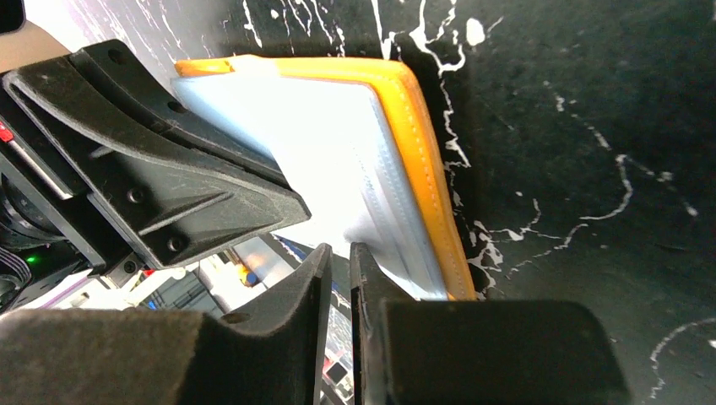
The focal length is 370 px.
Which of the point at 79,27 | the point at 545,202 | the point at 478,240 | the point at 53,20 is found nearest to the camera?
the point at 545,202

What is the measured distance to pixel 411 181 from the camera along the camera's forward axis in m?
0.100

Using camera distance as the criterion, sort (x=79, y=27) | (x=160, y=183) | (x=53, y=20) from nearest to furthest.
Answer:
(x=160, y=183) → (x=79, y=27) → (x=53, y=20)

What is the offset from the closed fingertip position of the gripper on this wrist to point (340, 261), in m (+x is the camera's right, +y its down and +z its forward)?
(-0.004, 0.018, 0.084)

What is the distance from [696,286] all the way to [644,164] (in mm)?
27

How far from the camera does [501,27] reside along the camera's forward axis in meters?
0.064

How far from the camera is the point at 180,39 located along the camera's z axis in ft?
0.649

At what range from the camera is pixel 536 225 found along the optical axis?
0.285 ft

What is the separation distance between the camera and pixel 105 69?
159 millimetres

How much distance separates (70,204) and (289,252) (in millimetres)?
192

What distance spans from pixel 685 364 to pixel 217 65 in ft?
0.574

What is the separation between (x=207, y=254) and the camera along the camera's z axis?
0.583 feet

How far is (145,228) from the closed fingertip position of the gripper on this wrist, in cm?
9.2

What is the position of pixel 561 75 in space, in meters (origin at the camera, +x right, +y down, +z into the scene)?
(0.034, -0.022, 0.061)

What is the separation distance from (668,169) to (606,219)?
0.054ft

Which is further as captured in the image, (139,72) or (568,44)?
(139,72)

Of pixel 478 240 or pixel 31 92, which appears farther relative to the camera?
pixel 31 92

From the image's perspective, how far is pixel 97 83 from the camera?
6.27 inches

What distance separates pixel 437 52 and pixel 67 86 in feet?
0.491

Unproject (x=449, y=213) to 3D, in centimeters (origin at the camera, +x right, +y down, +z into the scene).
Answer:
(2.5, 0.2, 10.3)

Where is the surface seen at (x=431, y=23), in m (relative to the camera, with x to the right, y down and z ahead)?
(0.015, -0.037, 0.074)

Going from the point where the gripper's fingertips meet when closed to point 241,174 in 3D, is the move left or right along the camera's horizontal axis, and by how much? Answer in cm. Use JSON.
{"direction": "left", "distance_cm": 4.3}

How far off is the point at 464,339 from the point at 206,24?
0.567ft

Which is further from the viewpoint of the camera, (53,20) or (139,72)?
(53,20)

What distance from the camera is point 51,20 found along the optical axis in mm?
502

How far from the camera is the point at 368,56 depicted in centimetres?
9.5

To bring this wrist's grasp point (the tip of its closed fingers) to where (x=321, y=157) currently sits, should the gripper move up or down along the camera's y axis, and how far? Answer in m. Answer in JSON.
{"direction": "up", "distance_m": 0.034}
